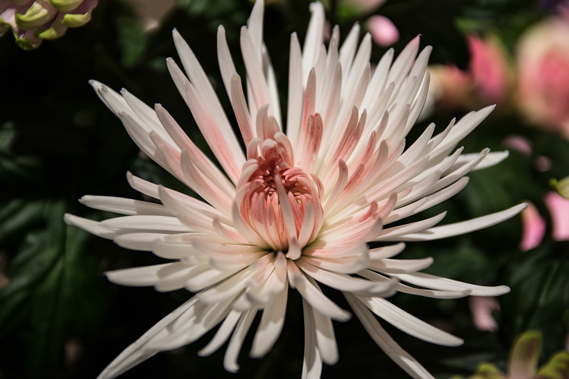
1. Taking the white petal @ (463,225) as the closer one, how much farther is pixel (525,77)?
approx. 130 mm
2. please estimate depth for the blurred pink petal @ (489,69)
approx. 282 mm
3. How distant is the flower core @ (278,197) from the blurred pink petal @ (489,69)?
approx. 163 mm
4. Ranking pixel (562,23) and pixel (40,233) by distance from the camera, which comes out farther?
pixel (562,23)
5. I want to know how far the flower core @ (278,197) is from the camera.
approx. 158 mm
